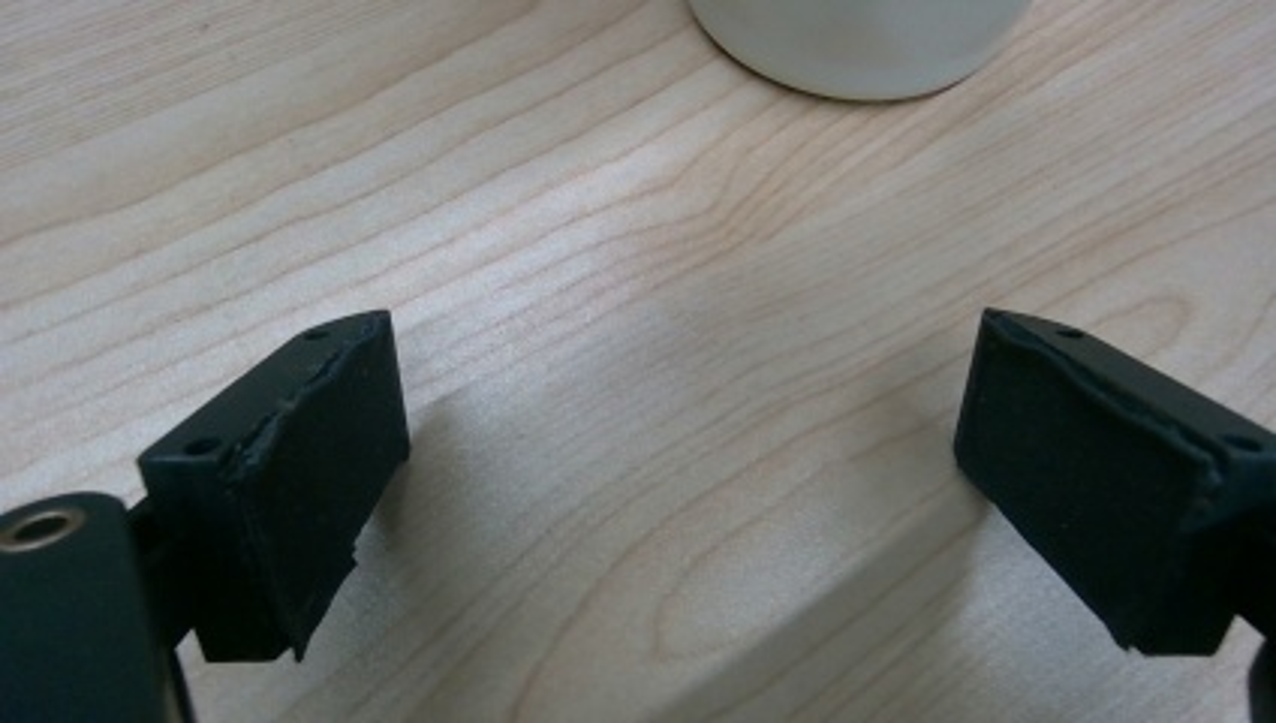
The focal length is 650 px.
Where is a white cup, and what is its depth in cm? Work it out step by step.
Location: (844, 49)
Edges: (726, 49), (997, 49)
Apparent size = 997 - 726 = 271 px
Physical size ≈ 5.0 cm
Depth = focal length * physical size / apparent size = 650 * 5.0 / 271 = 12.0 cm
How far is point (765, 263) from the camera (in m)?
0.11
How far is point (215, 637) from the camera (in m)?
0.06
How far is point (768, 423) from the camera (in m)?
0.10
